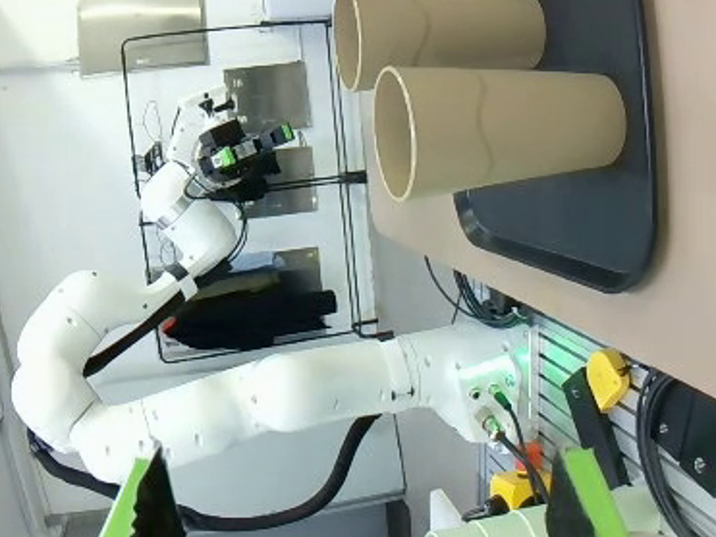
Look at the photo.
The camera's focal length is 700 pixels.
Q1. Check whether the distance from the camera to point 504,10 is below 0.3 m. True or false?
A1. False

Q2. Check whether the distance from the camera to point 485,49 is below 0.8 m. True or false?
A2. True

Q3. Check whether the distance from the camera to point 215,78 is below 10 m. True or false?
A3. True

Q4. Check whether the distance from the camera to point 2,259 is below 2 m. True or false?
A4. False

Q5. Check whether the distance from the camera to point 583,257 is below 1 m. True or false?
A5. True

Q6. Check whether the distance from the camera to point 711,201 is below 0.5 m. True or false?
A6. True

